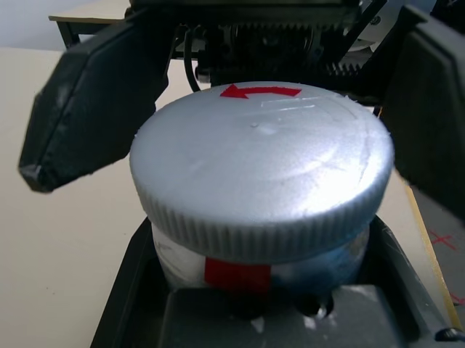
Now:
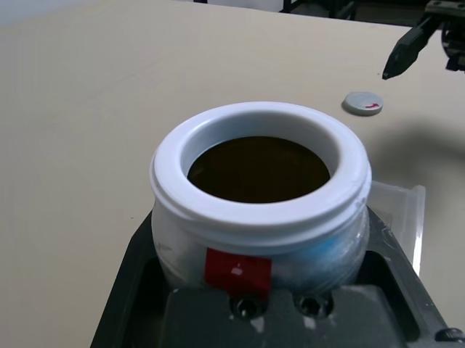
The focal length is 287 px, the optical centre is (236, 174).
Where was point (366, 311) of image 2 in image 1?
on the gripper
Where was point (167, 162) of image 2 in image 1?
moved
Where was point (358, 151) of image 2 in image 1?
moved
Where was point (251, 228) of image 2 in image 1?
moved
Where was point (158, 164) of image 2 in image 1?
moved
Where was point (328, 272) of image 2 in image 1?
on the gripper
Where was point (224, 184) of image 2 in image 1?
moved
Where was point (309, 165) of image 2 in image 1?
moved
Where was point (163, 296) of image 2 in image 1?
on the gripper
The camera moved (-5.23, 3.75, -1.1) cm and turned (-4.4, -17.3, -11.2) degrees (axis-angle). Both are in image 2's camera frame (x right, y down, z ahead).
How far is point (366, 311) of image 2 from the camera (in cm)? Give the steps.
Match in image 1: it moves with the camera, so can't triangulate
Depth ~ 5.8 cm
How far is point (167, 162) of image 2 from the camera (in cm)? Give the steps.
Match in image 1: it moved, so can't triangulate
Depth ~ 7.6 cm
